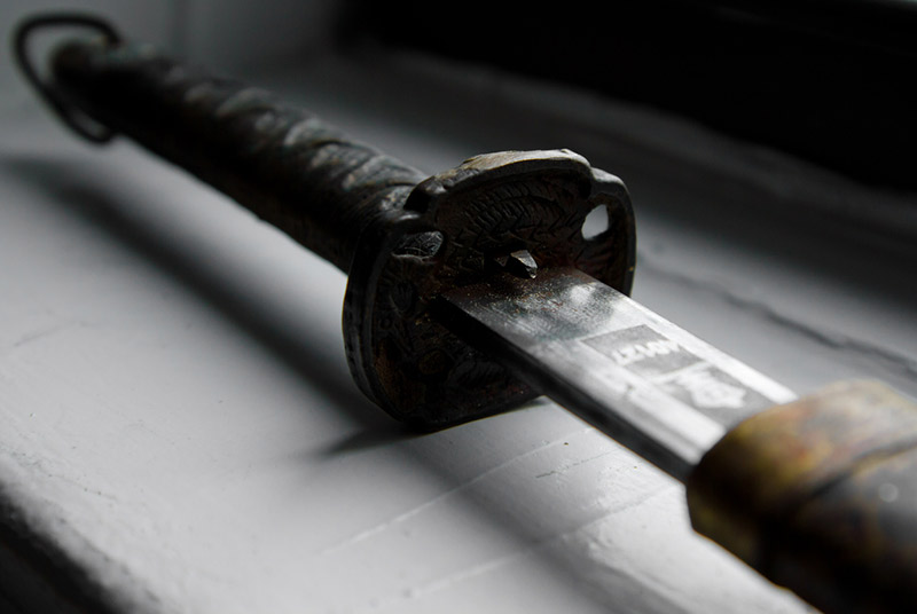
In this image, is the sword handle at (240, 142) narrower than 10 millimetres? Yes or no? -> no
Give me the range from the camera to the sword handle at (240, 142). [millimetres] -> 451 millimetres
What gripper opening do I need for the tsuba guard in millimetres? -> 80 millimetres
Tell me which of the sword hilt at (357, 213) and the metal ring loop is more distant from the lens. -> the metal ring loop
How much is the width of the sword blade at (613, 361) in millimetres? -> 29 millimetres
The metal ring loop — how wide is it in reality in millimetres? -> 46 millimetres
Can you tell how far the tsuba guard is from the camera in millimetres? -> 386 millimetres
